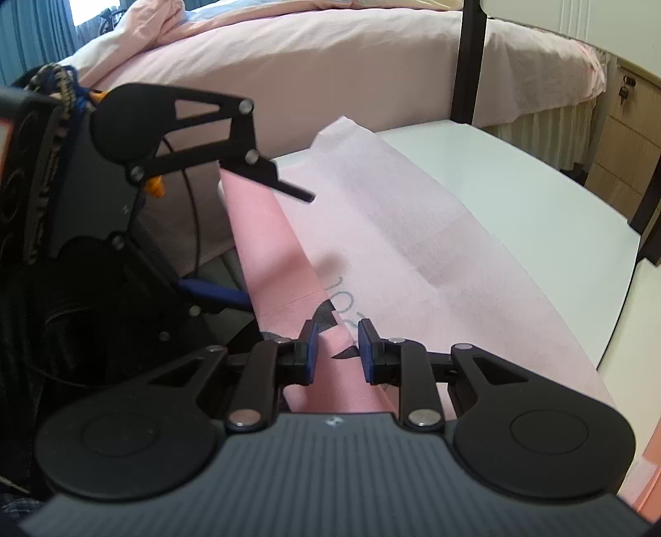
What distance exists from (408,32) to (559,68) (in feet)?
1.558

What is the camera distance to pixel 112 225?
13.1 cm

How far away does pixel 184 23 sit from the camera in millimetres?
286

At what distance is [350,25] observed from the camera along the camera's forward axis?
0.316 m

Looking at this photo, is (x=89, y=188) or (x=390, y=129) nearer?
(x=89, y=188)

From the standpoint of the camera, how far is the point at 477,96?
0.425 meters

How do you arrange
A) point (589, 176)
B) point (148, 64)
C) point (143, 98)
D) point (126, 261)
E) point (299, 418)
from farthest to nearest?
point (589, 176), point (148, 64), point (126, 261), point (143, 98), point (299, 418)

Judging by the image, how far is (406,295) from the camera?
177 millimetres

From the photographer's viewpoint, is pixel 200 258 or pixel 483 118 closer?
pixel 200 258

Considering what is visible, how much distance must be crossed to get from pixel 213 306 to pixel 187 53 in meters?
0.284

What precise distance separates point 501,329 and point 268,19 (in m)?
0.429

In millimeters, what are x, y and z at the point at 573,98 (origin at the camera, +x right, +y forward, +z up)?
(639, 557, 422)

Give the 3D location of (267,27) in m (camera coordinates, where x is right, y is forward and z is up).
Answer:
(-0.084, 0.295, 0.282)

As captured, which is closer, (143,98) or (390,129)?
(143,98)

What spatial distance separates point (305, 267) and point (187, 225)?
222mm

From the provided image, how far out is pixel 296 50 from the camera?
294 millimetres

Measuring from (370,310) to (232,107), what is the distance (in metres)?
0.139

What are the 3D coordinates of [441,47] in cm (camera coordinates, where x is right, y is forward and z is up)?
(15.6, 35.9, 30.9)

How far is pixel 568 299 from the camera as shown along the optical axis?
17.4 cm

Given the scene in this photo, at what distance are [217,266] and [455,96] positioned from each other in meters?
0.430

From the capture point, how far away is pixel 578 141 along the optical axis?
2.218ft

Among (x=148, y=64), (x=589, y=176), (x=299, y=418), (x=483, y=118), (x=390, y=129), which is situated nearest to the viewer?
(x=299, y=418)

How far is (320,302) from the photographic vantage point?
170 millimetres
